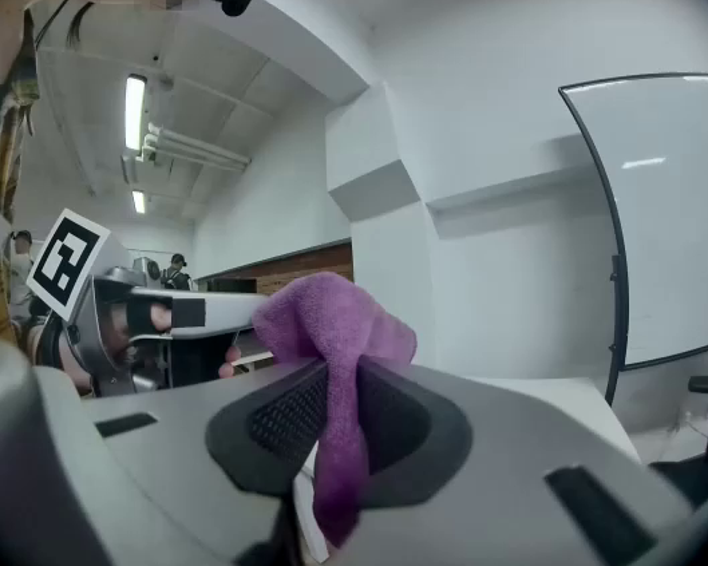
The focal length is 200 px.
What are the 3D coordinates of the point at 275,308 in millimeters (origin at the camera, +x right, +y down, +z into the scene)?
(-45, 15, 111)

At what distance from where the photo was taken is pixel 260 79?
132.1 centimetres

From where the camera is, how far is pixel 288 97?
5.297ft

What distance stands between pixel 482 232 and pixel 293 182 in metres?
1.451

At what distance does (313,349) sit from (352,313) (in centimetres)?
2.9

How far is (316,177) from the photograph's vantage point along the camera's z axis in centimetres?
135.1

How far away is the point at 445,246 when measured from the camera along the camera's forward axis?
92.7cm

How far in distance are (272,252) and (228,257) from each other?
4.282 ft

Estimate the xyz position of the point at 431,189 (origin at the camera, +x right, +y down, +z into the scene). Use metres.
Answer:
(0.346, -0.402, 0.801)

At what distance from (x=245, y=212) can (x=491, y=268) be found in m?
2.501

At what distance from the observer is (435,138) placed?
0.768 m

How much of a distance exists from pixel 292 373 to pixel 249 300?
7.9 centimetres

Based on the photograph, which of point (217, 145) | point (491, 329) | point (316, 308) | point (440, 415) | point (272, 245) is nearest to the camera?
point (440, 415)

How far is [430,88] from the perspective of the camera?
747 millimetres

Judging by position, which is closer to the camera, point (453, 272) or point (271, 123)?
point (453, 272)

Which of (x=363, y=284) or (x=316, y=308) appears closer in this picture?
(x=316, y=308)

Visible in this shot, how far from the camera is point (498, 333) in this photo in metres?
0.790

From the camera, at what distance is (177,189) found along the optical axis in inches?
119.93

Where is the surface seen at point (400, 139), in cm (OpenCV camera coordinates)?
(21.0, -60.2, 72.6)

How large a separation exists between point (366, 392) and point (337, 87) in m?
1.297

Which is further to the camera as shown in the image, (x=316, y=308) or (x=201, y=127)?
(x=201, y=127)

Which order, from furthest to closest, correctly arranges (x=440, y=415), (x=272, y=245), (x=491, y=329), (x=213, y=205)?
(x=213, y=205)
(x=272, y=245)
(x=491, y=329)
(x=440, y=415)

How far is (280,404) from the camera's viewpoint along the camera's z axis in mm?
68
